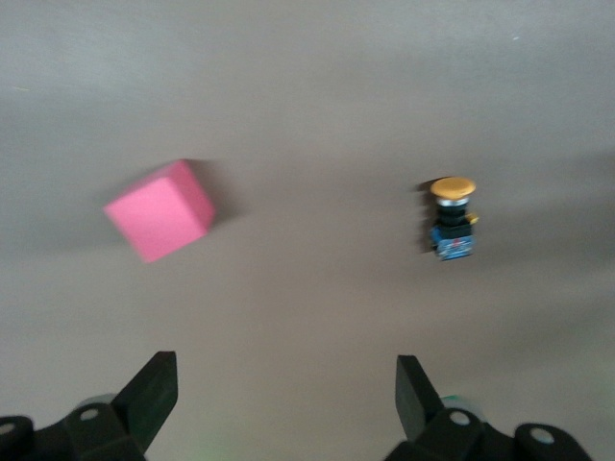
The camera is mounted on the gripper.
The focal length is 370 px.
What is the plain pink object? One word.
Cube
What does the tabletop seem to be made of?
Smooth grey material, possibly metal or laminate
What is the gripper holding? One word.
Nothing
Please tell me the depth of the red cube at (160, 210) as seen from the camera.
That's 30.5 centimetres.
